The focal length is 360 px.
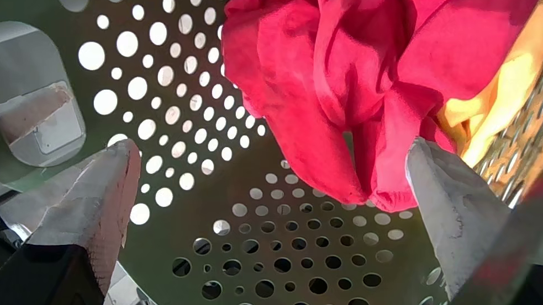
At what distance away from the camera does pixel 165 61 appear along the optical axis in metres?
0.290

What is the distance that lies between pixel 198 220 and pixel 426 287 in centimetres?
21.9

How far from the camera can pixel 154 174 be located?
1.083ft

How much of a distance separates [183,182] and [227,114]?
8.4cm

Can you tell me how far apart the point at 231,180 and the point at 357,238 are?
14.6cm

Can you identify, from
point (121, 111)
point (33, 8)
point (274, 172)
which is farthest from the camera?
point (274, 172)

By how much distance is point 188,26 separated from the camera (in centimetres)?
29.0

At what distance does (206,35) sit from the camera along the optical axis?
0.305 meters

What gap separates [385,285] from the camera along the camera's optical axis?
32.0 cm

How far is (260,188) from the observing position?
1.307 feet

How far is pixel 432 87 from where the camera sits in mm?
233

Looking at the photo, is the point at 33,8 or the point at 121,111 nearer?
the point at 33,8

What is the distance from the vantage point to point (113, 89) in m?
0.265

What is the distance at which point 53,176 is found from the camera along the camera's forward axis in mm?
249

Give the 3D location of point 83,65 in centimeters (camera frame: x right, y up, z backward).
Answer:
(-13.1, 6.0, -24.0)

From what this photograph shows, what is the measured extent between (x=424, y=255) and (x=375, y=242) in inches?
1.72

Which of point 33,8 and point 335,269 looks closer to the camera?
point 33,8

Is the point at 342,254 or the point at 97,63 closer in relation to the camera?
the point at 97,63

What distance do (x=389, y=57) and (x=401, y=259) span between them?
20.2 centimetres

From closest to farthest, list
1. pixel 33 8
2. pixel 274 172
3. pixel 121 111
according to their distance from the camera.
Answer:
pixel 33 8, pixel 121 111, pixel 274 172

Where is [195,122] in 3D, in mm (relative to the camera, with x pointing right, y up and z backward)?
(-75, 30, -344)

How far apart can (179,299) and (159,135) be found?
14.9 centimetres

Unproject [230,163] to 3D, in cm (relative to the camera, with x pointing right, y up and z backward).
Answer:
(-4.7, -1.2, -39.8)
